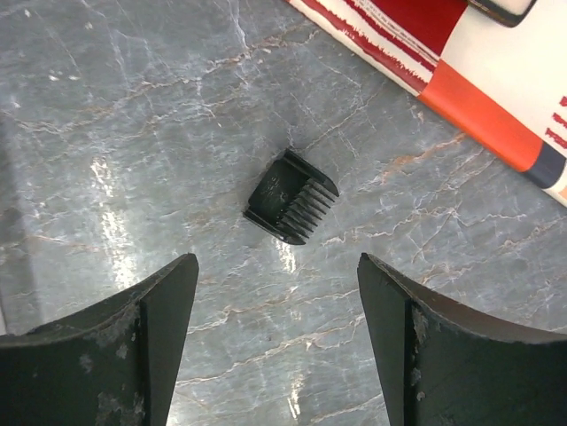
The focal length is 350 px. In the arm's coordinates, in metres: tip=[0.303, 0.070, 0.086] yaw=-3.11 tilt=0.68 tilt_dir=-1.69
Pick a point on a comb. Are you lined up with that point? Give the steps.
Comb: pixel (292, 199)
Spot straight below the gripper: (265, 226)
Offset right in the image: about 0.018 m
Offset up in the image: about 0.016 m
Image right, in the arm's axes = (cos(yaw), sin(yaw)) = (cos(-3.11), sin(-3.11)) = (-1.000, -0.032)
Image up, in the arm's axes = (-sin(yaw), cos(yaw)) = (0.032, -1.000)
Move = offset right * image right + offset up * image up = 0.018 * (-1.000, -0.032) + 0.016 * (0.032, -1.000) = (-0.017, -0.017) m
Target = tip + move = (0.303, 0.070) + (-0.017, -0.017) = (0.286, 0.053) m
Distance to move = sqrt((-0.017)^2 + (-0.017)^2) = 0.024 m
Lined up (within 0.02 m)? 0.024 >= 0.02, so no
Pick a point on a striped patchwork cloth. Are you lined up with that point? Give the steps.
Striped patchwork cloth: pixel (493, 77)
Spot straight below the gripper: (265, 226)
Offset right in the image: about 0.145 m
Offset up in the image: about 0.090 m
Image right, in the arm's axes = (cos(yaw), sin(yaw)) = (cos(-3.11), sin(-3.11)) = (-1.000, -0.032)
Image up, in the arm's axes = (-sin(yaw), cos(yaw)) = (0.032, -1.000)
Move = offset right * image right + offset up * image up = 0.145 * (-1.000, -0.032) + 0.090 * (0.032, -1.000) = (-0.142, -0.095) m
Target = tip + move = (0.303, 0.070) + (-0.142, -0.095) = (0.161, -0.025) m
Distance to move = sqrt((-0.142)^2 + (-0.095)^2) = 0.171 m
Lined up (within 0.02 m)? 0.171 >= 0.02, so no
